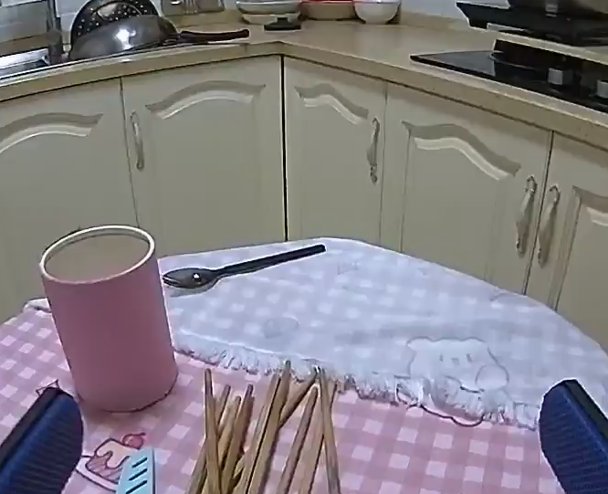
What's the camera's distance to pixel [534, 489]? 0.309 m
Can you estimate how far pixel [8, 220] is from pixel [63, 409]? 1.262 m
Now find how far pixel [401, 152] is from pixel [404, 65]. 0.183 m
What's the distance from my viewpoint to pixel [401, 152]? 1.145 m
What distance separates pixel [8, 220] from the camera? 1.185 m
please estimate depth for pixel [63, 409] 0.101 m
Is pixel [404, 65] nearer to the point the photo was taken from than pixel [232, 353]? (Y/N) N
